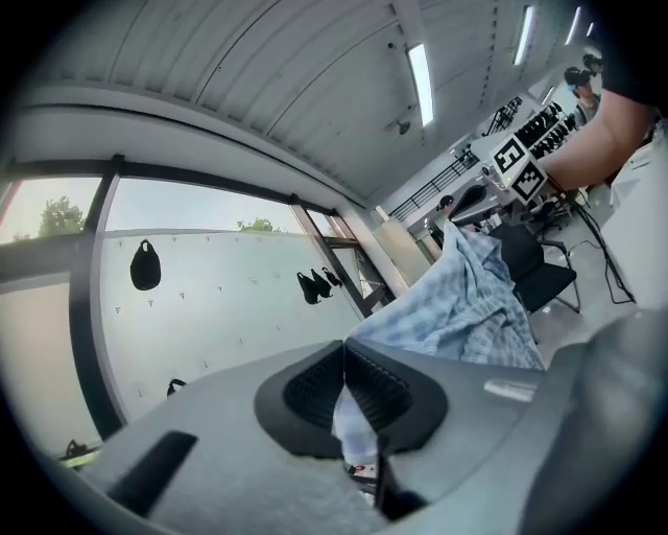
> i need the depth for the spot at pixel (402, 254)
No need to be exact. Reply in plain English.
Along the camera's viewing axis, the spot at pixel (402, 254) is 7ft out.
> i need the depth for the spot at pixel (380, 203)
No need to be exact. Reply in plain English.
Along the camera's viewing axis, the spot at pixel (380, 203) is 11ft out.
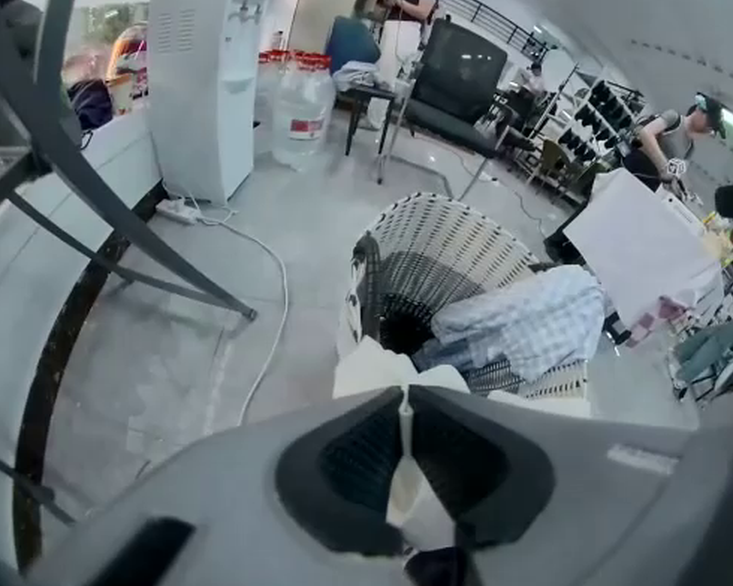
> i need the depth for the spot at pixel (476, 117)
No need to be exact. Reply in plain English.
Along the camera's viewing axis, the spot at pixel (476, 117) is 3ft out.
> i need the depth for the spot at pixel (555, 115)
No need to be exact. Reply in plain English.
Along the camera's viewing axis, the spot at pixel (555, 115) is 7ft out.
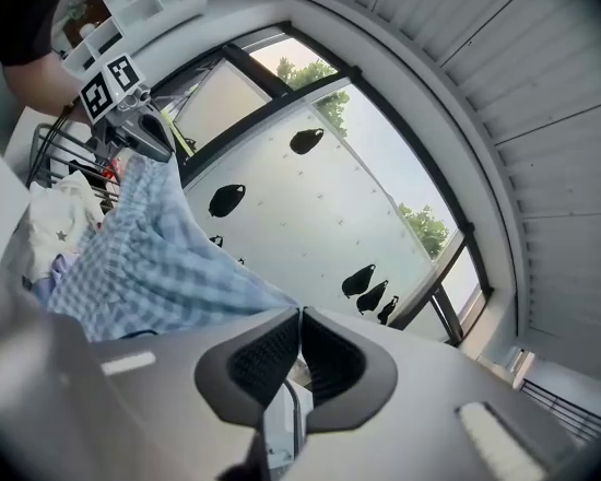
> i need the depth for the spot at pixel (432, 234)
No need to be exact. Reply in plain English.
Along the camera's viewing axis, the spot at pixel (432, 234) is 4ft out.
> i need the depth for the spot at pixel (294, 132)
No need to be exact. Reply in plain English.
Along the camera's viewing axis, the spot at pixel (294, 132) is 3ft out.
